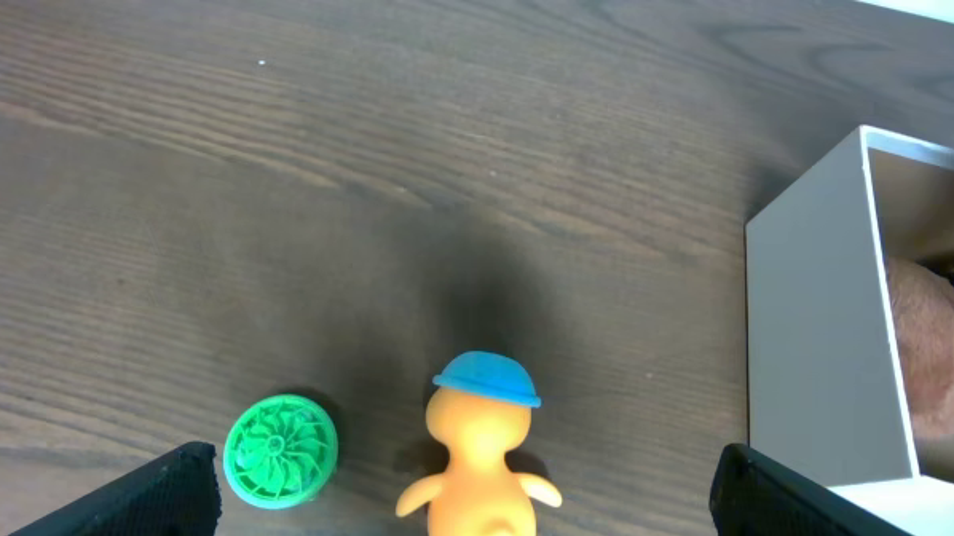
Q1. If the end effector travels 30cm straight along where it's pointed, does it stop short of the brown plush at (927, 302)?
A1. No.

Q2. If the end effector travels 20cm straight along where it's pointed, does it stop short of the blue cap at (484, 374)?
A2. No.

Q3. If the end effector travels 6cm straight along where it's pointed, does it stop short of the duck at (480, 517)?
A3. Yes.

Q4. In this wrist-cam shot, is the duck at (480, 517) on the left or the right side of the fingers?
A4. Right, that's it.

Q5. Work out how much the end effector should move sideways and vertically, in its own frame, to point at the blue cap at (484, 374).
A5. Move the gripper 1.3cm right and 7.3cm down.

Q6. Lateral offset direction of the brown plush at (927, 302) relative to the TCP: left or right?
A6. The brown plush at (927, 302)? right.

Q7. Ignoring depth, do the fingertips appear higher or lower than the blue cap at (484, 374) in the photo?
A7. In the photo, the fingertips appear lower than the blue cap at (484, 374).

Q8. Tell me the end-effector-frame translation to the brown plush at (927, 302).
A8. Shift 22.7cm right, 4.3cm down and 14.9cm forward.

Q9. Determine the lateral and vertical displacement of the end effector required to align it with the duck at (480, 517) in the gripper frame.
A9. The gripper should go 1.0cm right and 11.1cm down.

